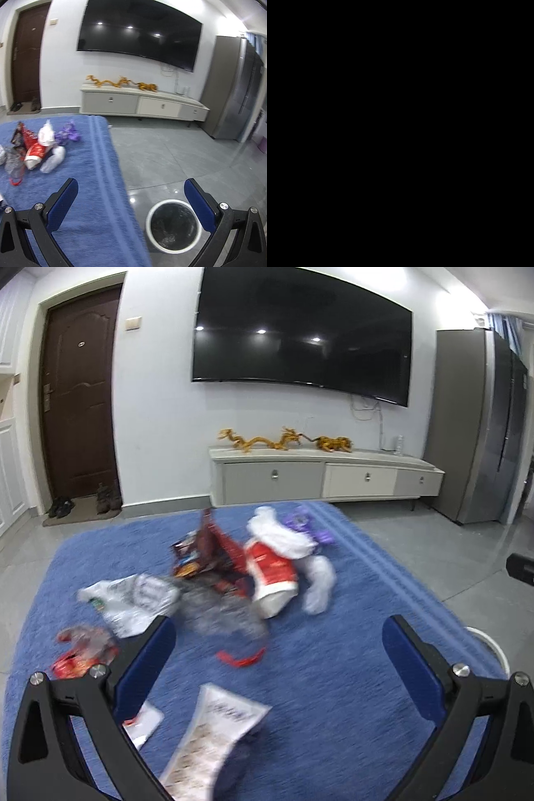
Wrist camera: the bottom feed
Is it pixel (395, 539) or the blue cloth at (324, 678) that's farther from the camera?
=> Looks like pixel (395, 539).
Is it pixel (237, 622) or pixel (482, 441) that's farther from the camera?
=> Looks like pixel (482, 441).
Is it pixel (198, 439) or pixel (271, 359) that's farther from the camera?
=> Looks like pixel (198, 439).
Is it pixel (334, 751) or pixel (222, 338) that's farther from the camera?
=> Looks like pixel (222, 338).
